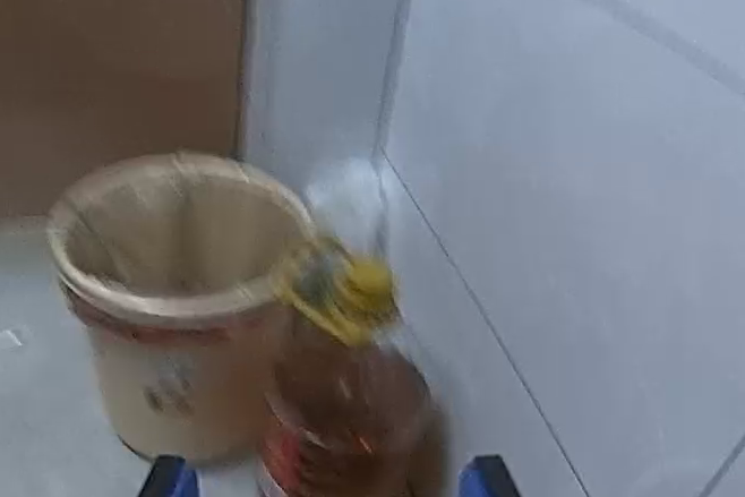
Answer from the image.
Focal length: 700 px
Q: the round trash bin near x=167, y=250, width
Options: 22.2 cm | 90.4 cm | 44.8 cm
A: 22.2 cm
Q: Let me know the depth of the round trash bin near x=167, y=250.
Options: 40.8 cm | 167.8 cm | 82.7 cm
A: 82.7 cm
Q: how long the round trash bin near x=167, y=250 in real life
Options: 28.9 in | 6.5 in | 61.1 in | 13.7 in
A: 13.7 in
